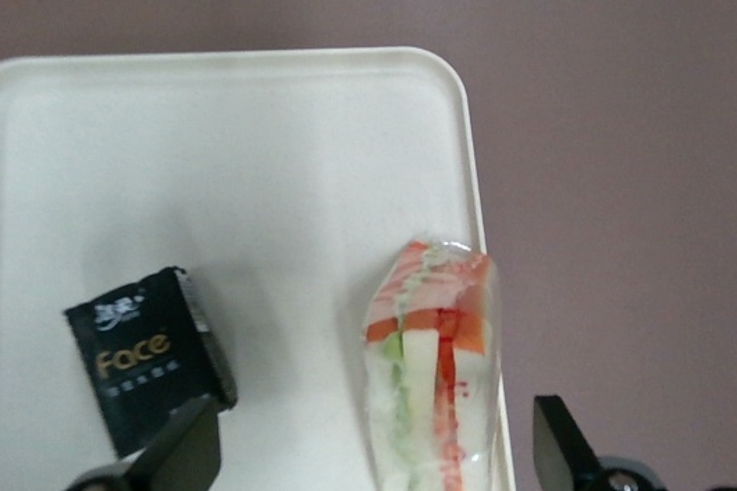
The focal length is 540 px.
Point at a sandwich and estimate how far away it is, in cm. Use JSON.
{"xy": [431, 391], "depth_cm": 21.3}
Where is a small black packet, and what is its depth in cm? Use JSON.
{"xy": [152, 356], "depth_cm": 24.4}
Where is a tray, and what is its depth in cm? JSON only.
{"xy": [242, 189], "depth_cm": 29.3}
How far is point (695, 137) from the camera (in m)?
0.34
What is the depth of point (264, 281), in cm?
28.5
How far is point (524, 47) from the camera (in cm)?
33.6
